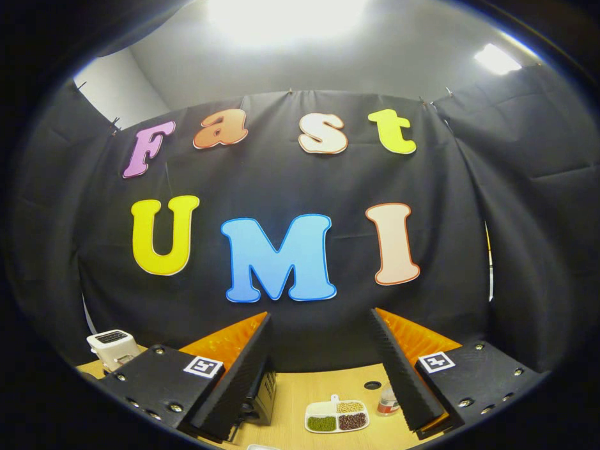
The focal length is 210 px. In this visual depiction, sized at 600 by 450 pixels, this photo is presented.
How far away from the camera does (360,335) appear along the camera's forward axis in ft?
1.836

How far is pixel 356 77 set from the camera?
2.584 feet

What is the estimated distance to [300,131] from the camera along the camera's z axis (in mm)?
700

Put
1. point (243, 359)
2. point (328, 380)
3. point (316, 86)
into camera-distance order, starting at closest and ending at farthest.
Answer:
point (243, 359) < point (328, 380) < point (316, 86)

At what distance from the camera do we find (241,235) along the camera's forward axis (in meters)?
0.615

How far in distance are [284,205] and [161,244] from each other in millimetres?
474

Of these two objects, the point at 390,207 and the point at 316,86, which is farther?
the point at 316,86

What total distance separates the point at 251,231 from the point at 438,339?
0.587 meters

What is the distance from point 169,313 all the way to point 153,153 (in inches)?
28.99

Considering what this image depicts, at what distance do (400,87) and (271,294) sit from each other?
129.0 centimetres

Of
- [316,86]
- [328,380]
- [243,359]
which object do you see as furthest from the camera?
[316,86]

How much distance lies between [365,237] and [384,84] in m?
0.969

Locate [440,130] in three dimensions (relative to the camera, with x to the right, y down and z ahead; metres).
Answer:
(0.629, -0.499, 0.669)

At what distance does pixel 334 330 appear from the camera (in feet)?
1.847

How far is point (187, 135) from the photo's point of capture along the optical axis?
695 mm

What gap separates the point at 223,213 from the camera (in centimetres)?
62.9

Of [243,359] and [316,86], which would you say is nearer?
[243,359]

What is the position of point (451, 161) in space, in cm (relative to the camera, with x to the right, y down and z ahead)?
(61.3, -30.2, 62.8)

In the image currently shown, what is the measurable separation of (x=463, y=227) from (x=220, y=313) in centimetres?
92.5

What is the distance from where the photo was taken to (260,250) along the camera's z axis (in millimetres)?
607

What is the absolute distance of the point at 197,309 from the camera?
57.3 centimetres

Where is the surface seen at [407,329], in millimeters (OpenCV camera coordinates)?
(67, 75, 100)

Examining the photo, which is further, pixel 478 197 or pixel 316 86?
pixel 316 86
